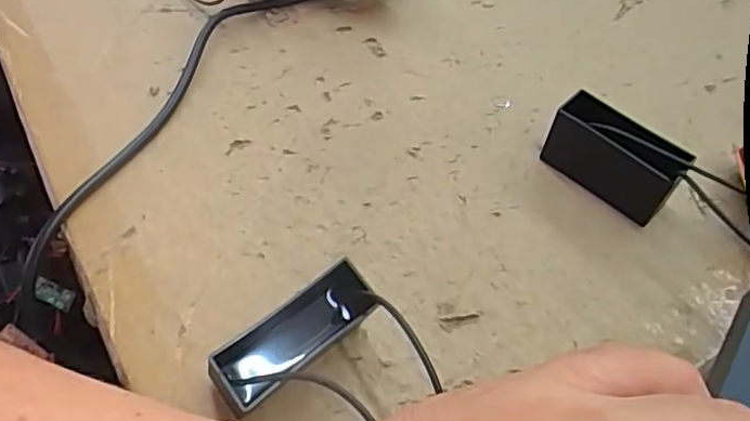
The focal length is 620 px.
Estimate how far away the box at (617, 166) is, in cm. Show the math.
Edges: (554, 115), (671, 193)
Physical span ~ 5.4 cm
Span in the image = sqrt((671 - 554)**2 + (193 - 115)**2) = 141 px
Distance from the camera = focal length * physical span / span in the image = 620 * 5.4 / 141 = 23.7 cm
